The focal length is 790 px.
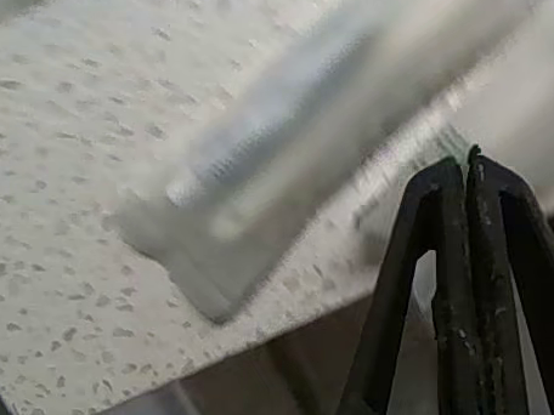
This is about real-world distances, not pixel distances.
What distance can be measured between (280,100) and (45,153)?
0.067m

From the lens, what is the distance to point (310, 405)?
0.553 meters

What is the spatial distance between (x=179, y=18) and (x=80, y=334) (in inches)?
3.81

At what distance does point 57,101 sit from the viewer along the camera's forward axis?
0.227m

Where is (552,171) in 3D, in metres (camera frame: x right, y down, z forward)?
(0.073, -0.010, 0.204)

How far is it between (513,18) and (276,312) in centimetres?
10.5

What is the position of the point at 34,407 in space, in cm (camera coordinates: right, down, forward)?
(-7.2, 6.1, 25.3)

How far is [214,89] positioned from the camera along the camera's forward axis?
0.218m

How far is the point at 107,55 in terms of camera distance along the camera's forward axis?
0.726 ft

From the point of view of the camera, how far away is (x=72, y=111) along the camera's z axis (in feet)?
0.743

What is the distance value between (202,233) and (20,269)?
0.181 feet

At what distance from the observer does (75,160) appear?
0.230 m

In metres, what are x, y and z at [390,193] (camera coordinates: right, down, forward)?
(0.032, -0.004, 0.216)

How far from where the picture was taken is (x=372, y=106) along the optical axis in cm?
21.1

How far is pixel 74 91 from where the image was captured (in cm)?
22.5

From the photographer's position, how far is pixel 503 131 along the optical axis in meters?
0.201

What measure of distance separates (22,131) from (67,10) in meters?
0.036

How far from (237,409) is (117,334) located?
1.038 feet
